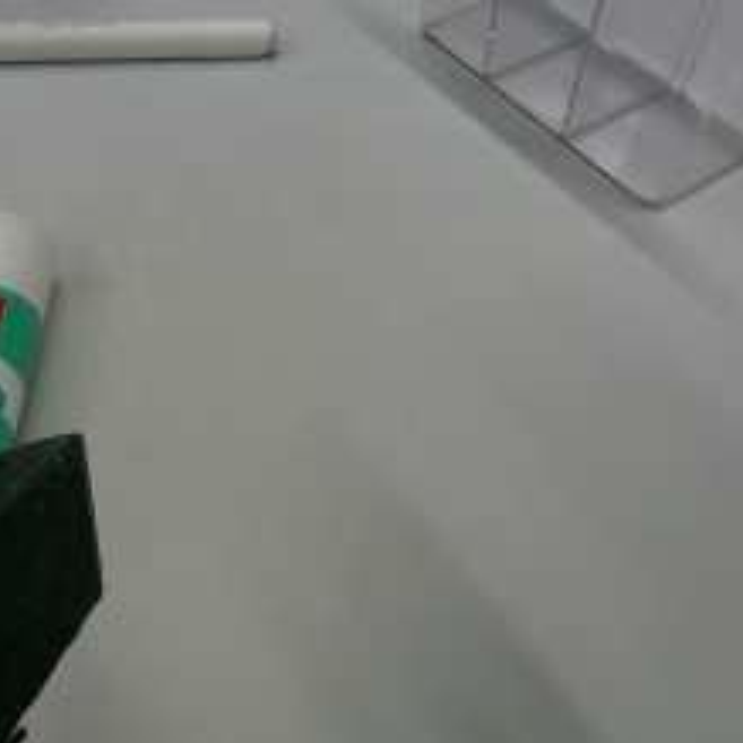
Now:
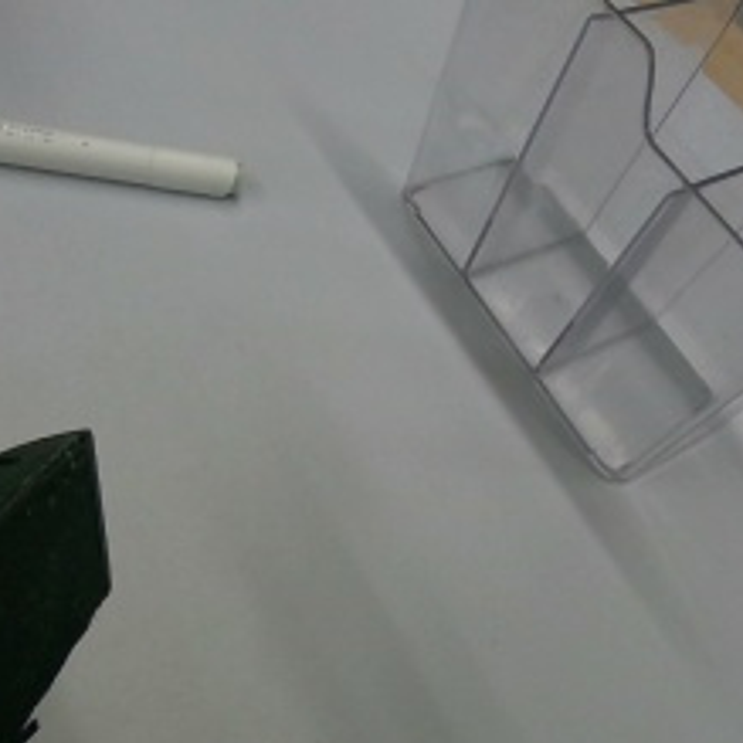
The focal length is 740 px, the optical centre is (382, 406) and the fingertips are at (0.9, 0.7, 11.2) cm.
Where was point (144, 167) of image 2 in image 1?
[194, 40]
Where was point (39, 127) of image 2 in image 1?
[104, 20]
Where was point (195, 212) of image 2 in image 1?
[243, 72]
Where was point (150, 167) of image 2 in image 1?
[200, 39]
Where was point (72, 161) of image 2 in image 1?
[136, 45]
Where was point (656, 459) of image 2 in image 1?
[692, 190]
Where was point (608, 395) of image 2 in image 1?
[634, 146]
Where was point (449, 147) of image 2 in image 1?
out of view
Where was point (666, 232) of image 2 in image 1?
out of view
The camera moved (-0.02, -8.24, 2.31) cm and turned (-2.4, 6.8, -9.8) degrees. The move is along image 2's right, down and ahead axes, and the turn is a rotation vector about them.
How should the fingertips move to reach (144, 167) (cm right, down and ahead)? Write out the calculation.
Same point in image 1: (194, 40)
Lens distortion: small
Without the rotation = (194, 40) rotated by (2.4, -6.8, 9.8) degrees = (165, -49)
Parallax in y = -49 - 167 = -216 px
Pixels from centre = -49 - 406 = -455 px
Depth = (focal length * move down - pixels from centre * move ahead) / parallax = (740 * (-8.24) - (-455) * 2.31) / (-216) = (-6097.6 - (-1051.05)) / (-216) = -5046.55 / (-216) = 23.4 cm
Right of the camera = (x - centre x) * depth / focal length = (144 - 382) * 23.4 / 740 = -7.5 cm
Down from the camera = (y - centre y) * depth / focal length = (167 - 406) * 23.4 / 740 = -7.6 cm
Offset = (right, down, depth) - fingertips = (-7.5, -7.6, 23.4) - (0.9, 0.7, 11.2) = (-8.4, -8.3, 12.2) cm
Between the fingers? no
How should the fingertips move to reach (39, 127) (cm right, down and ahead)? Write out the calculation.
Same point in image 1: (104, 20)
Lens distortion: small
Without the rotation = (104, 20) rotated by (2.4, -6.8, 9.8) degrees = (70, -94)
Parallax in y = -94 - 127 = -221 px
Pixels from centre = -94 - 406 = -500 px
Depth = (focal length * move down - pixels from centre * move ahead) / parallax = (740 * (-8.24) - (-500) * 2.31) / (-221) = (-6097.6 - (-1155)) / (-221) = -4942.6 / (-221) = 22.4 cm
Right of the camera = (x - centre x) * depth / focal length = (39 - 382) * 22.4 / 740 = -10.4 cm
Down from the camera = (y - centre y) * depth / focal length = (127 - 406) * 22.4 / 740 = -8.4 cm
Offset = (right, down, depth) - fingertips = (-10.4, -8.4, 22.4) - (0.9, 0.7, 11.2) = (-11.3, -9.1, 11.2) cm
Between the fingers? no
